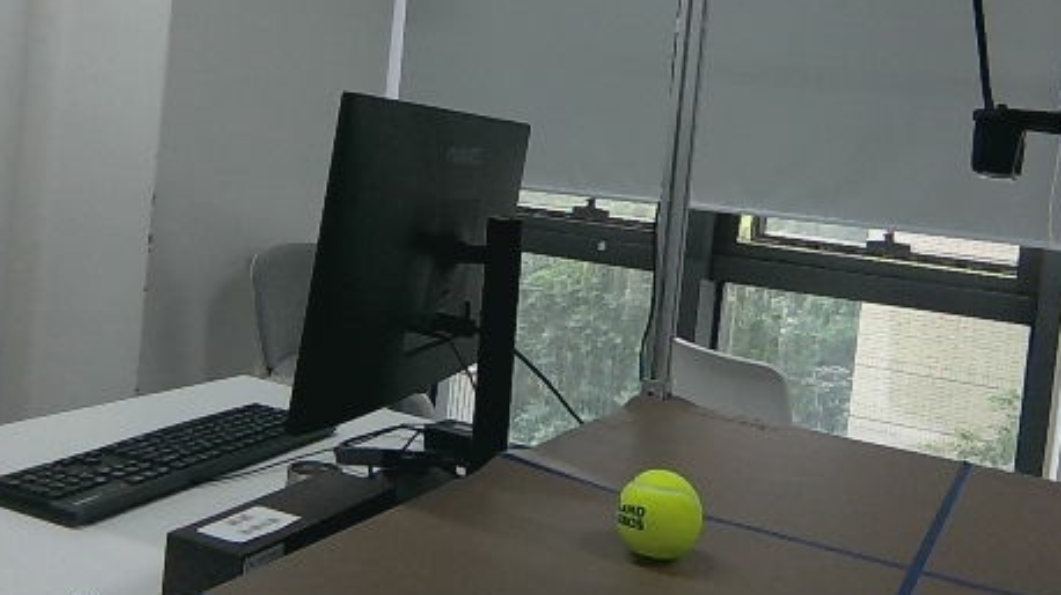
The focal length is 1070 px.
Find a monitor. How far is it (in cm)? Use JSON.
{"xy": [413, 297], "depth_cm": 113.9}
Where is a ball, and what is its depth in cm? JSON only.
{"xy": [661, 515], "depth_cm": 83.7}
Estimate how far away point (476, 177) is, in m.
1.264
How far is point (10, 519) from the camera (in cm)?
103.1
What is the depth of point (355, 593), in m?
0.729
